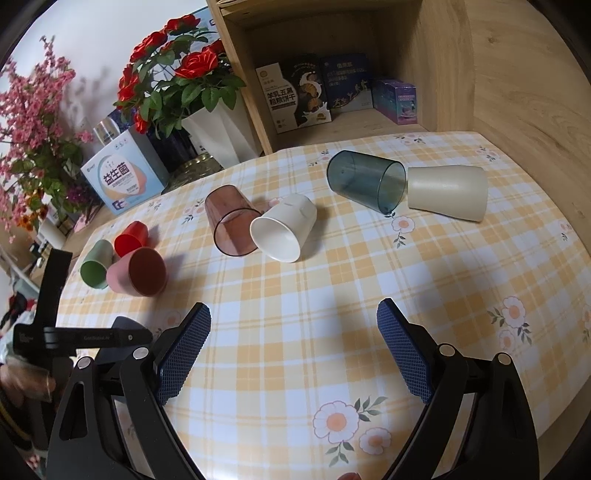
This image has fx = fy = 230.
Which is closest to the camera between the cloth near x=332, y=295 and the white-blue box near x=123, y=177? The cloth.
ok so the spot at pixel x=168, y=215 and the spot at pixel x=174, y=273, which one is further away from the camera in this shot The spot at pixel x=168, y=215.
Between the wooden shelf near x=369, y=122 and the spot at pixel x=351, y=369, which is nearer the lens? The spot at pixel x=351, y=369.
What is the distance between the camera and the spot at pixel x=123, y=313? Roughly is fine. Roughly 0.29 m.
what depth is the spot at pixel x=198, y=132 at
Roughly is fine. Roughly 0.44 m.
